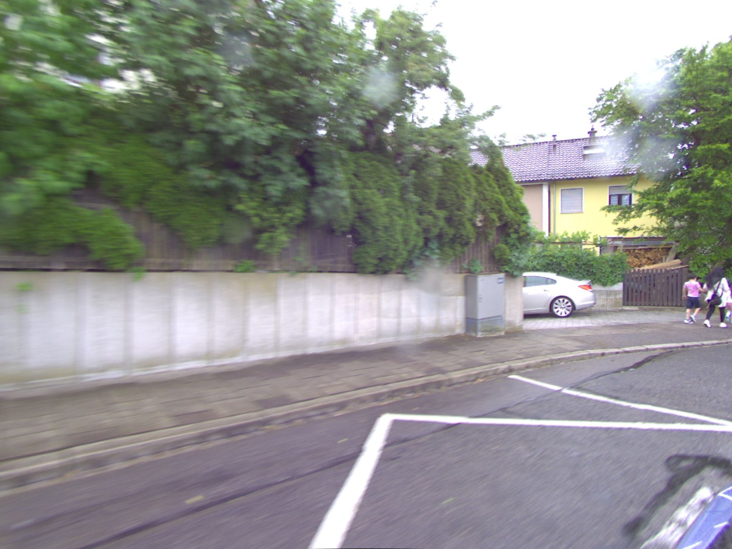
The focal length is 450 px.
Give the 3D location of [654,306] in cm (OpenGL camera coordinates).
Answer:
(968, -104, -1518)

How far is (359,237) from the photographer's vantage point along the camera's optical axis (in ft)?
24.4

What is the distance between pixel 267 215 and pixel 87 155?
2114 mm

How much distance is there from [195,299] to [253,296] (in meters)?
0.81

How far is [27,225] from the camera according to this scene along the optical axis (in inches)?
182

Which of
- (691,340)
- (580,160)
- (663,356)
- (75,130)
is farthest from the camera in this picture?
(580,160)

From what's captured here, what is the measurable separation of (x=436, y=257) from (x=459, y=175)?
58.1 inches

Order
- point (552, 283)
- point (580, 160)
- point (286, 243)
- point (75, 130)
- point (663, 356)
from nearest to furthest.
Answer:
point (75, 130) → point (286, 243) → point (663, 356) → point (552, 283) → point (580, 160)

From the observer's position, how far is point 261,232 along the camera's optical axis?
251 inches

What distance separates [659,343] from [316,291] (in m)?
7.23

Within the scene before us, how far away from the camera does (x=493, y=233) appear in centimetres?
924

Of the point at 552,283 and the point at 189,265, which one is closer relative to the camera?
the point at 189,265

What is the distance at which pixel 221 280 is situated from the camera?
611 cm

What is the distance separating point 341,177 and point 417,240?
1987 mm

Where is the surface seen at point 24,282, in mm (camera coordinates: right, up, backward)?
(-3566, -79, -4755)

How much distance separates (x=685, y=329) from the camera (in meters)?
11.0

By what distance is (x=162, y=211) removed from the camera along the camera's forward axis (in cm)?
546

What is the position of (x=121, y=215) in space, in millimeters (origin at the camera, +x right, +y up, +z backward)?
(-2885, 671, -5379)

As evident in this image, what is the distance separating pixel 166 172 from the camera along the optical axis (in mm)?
5421

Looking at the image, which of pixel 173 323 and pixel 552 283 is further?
pixel 552 283

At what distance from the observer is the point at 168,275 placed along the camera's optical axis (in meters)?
5.65

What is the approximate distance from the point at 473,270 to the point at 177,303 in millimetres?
5875

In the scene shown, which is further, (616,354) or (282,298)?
(616,354)
